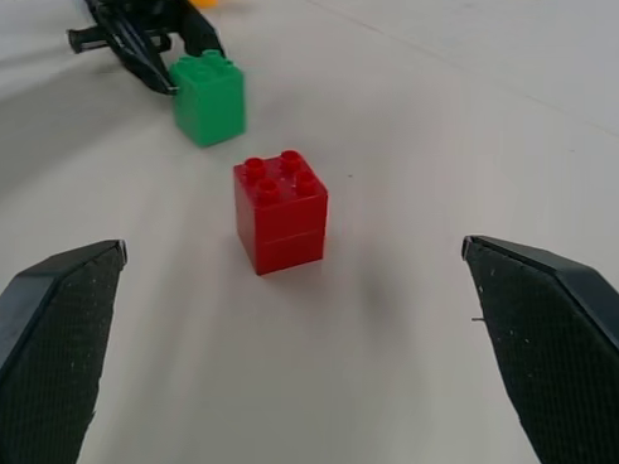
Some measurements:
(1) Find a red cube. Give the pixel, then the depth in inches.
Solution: (x=279, y=212), 8 inches
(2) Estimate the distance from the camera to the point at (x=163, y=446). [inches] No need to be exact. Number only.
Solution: 6
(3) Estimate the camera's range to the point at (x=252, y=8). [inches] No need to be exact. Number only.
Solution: 18
